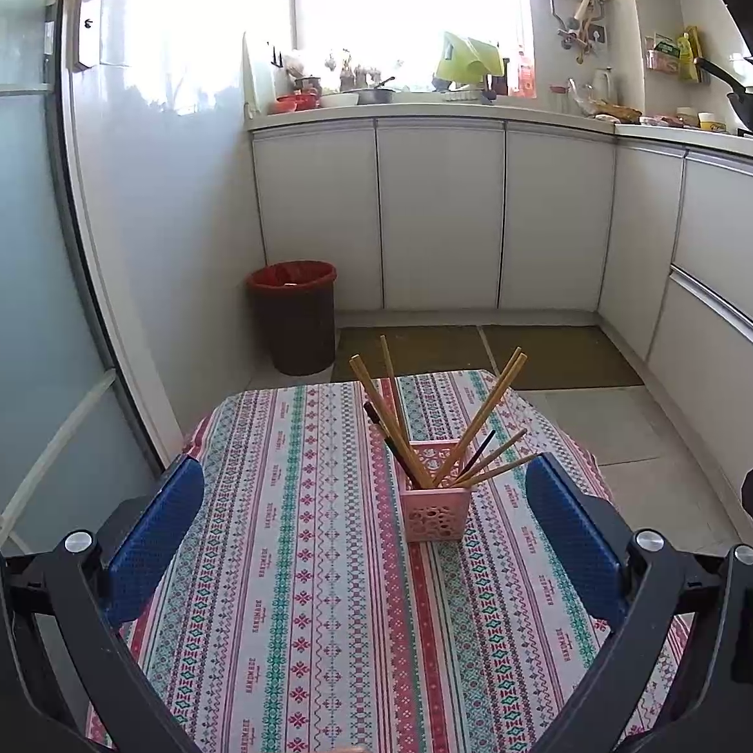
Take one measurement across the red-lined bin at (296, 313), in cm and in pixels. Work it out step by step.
True size ≈ 37.3 cm
Edge pixels: (290, 261), (290, 375)
Apparent size = 375 - 261 = 114 px
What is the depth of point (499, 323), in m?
1.41
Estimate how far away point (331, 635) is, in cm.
32.5
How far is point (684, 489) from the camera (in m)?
0.69
